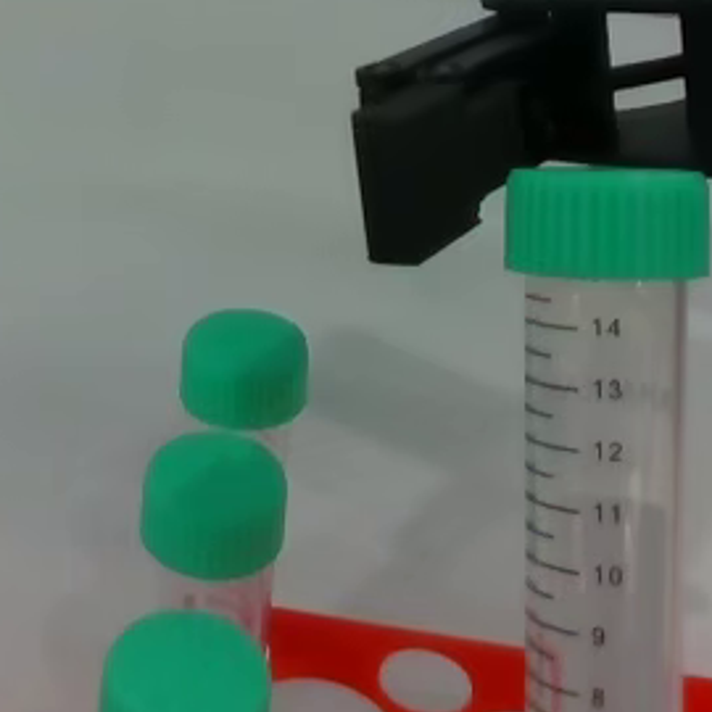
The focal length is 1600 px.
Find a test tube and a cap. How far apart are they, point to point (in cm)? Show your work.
Test tube: at (212, 523), depth ≈ 22.6 cm
Cap: at (188, 694), depth ≈ 19.4 cm
Gap in the image plane ≈ 1.3 cm
Depth gap = 22.6 − 19.4 = 3.2 cm
Straight-line distance = √(gap in the image plane² + depth gap²) = √(1.3² + 3.2²) = 3.5 cm
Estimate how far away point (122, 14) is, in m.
0.693
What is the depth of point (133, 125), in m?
0.596
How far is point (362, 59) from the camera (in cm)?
67.2
